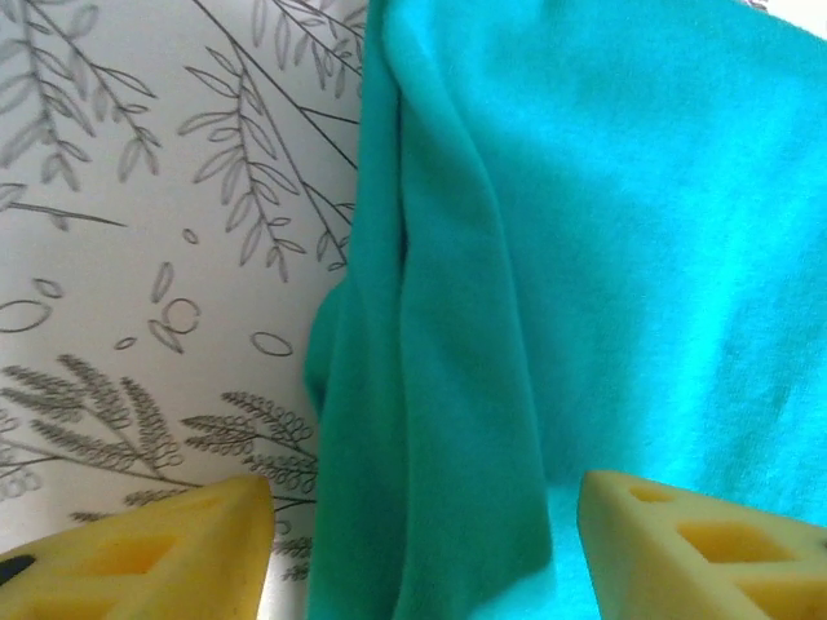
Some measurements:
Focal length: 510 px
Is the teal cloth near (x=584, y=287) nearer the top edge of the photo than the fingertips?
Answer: Yes.
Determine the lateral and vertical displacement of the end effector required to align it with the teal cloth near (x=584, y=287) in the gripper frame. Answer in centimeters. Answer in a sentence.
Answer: The alignment correction needed for the teal cloth near (x=584, y=287) in the gripper's frame is 2.8 cm to the right and 3.6 cm up.
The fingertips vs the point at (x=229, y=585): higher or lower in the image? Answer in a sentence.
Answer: The fingertips are higher in the image.
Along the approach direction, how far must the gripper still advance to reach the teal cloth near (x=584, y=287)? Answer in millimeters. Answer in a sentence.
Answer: The teal cloth near (x=584, y=287) lies ahead of the gripper tips, along the gripper axis, by 14 mm.
